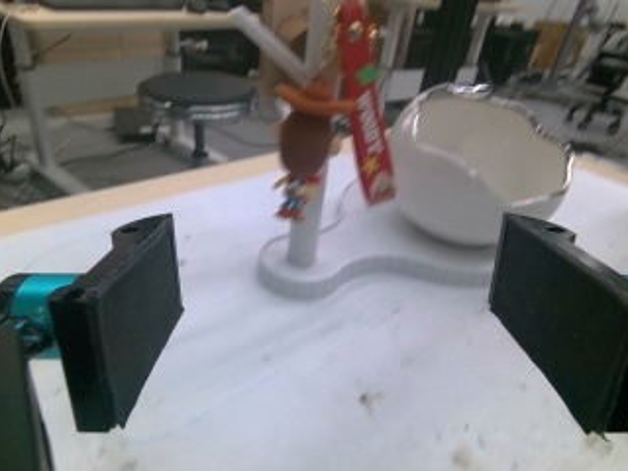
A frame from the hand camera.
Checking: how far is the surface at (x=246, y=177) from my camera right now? Depth: 42.9 cm.
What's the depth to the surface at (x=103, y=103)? The depth is 219.5 cm.
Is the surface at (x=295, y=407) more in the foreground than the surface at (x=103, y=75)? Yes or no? yes
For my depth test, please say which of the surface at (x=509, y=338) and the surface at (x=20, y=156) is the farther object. Looks like the surface at (x=20, y=156).
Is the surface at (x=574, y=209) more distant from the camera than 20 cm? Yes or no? yes
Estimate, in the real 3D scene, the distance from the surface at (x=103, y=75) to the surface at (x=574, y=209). Estimated: 169.0 cm.
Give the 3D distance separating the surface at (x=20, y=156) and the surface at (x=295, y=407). Around 188.8 cm, point to point.
